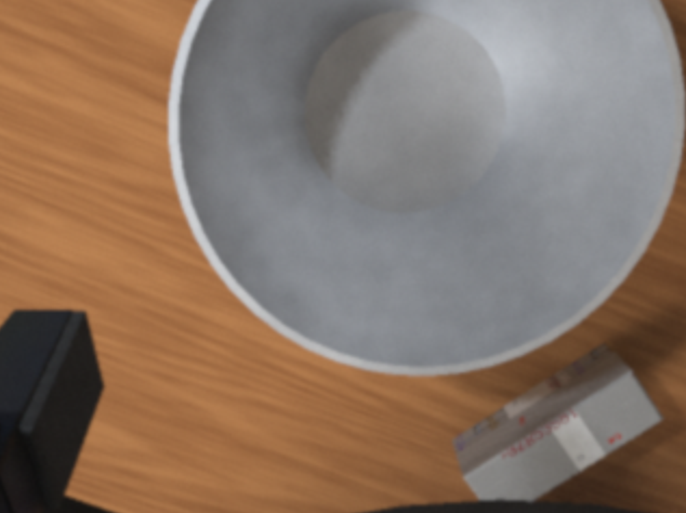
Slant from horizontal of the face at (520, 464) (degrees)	0
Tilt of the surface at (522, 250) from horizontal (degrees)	63
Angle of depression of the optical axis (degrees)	75
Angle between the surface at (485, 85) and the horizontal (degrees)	0
